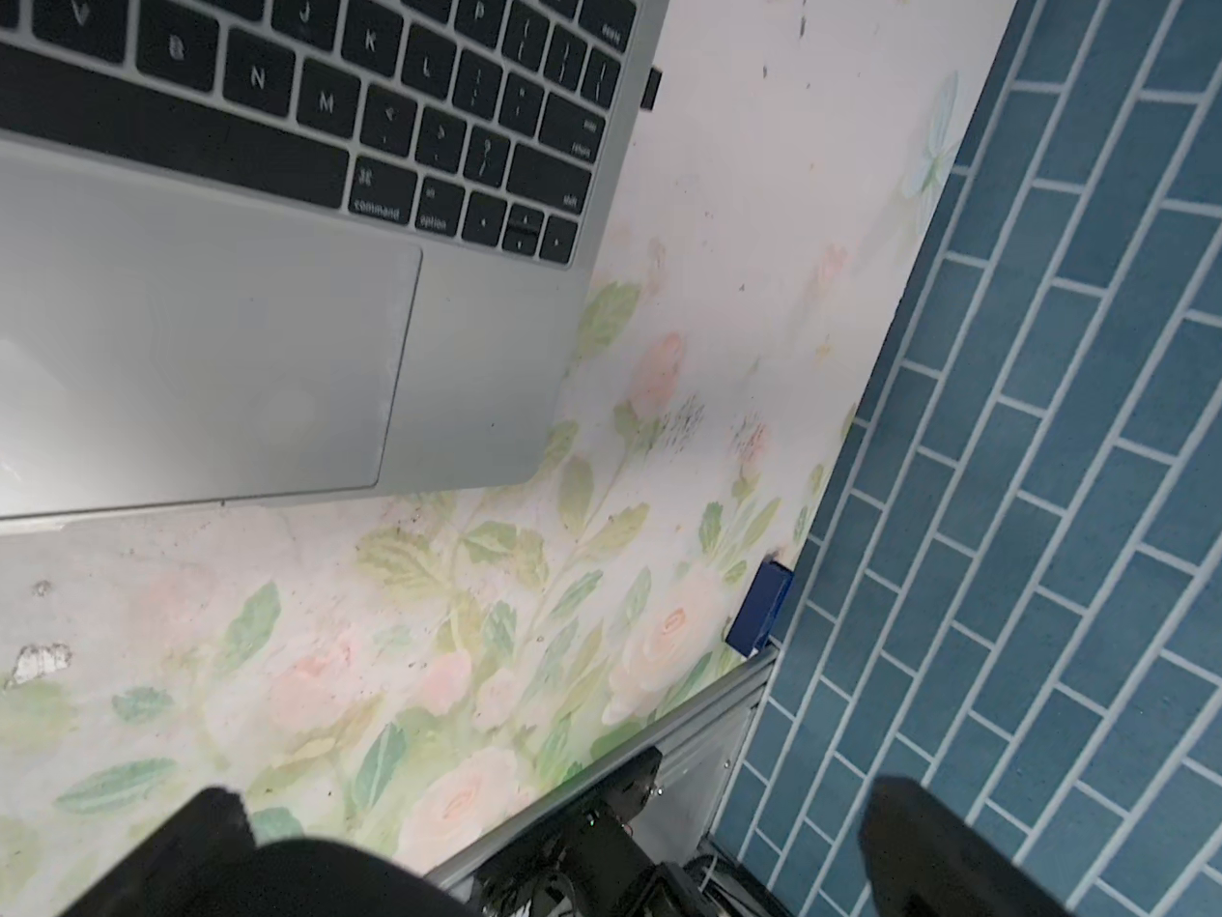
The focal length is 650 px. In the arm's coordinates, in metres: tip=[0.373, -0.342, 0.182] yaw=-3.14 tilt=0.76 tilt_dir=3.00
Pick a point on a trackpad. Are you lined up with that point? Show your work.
Trackpad: at (104, 340)
Where the gripper would land if lowered vertically: (198, 389)
Error right in the image ≈ -0.018 m
Error up in the image ≈ 0.021 m
Image right, in the arm's axes = (cos(yaw), sin(yaw)) = (cos(-3.14), sin(-3.14)) = (-1.000, -0.002)
Image up, in the arm's axes = (-sin(yaw), cos(yaw)) = (0.002, -1.000)
Move = error right · image right + error up · image up = -0.018 · (-1.000, -0.002) + 0.021 · (0.002, -1.000) = (0.018, -0.021) m
Target = tip + move = (0.373, -0.342) + (0.018, -0.021) = (0.391, -0.363) m
Length of the move = √(0.018² + (-0.021)²) = 0.028 m
Lined up (within 0.02 m)? 0.028 ≥ 0.02, so no
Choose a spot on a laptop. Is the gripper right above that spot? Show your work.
Laptop: at (143, 110)
Where the gripper would land if lowered vertically: (198, 389)
Error right in the image ≈ 0.006 m, after correcting for the viewing angle (in raw pixels, the point is left of the landing spot)
Error up in the image ≈ 0.070 m
Image right, in the arm's axes = (cos(yaw), sin(yaw)) = (cos(-3.14), sin(-3.14)) = (-1.000, -0.002)
Image up, in the arm's axes = (-sin(yaw), cos(yaw)) = (0.002, -1.000)
Move = error right · image right + error up · image up = 0.006 · (-1.000, -0.002) + 0.070 · (0.002, -1.000) = (-0.006, -0.070) m
Target = tip + move = (0.373, -0.342) + (-0.006, -0.070) = (0.367, -0.412) m
Length of the move = √((-0.006)² + (-0.070)²) = 0.070 m
Lined up (within 0.02 m)? 0.070 ≥ 0.02, so no
